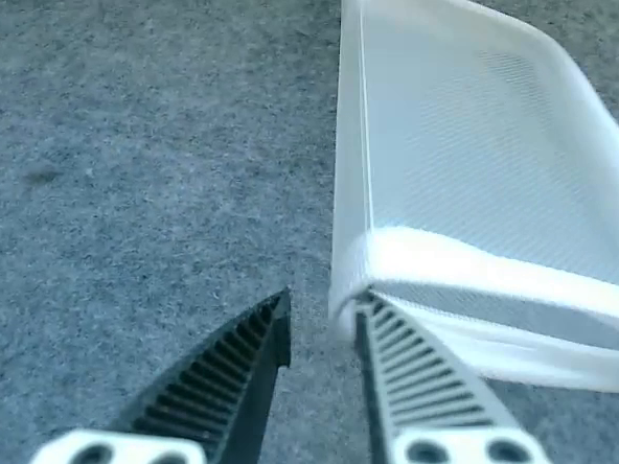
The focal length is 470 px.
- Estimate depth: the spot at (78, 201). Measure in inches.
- Roughly 10.2 in.
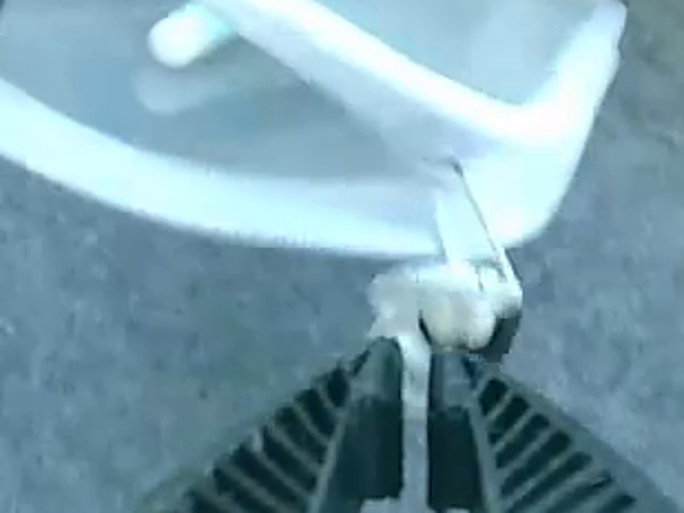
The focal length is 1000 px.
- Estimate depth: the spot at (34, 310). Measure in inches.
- Roughly 13.6 in.
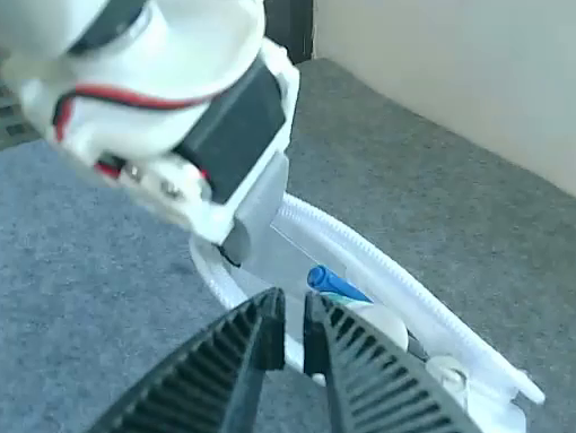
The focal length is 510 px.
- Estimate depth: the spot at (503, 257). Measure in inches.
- Roughly 16.0 in.
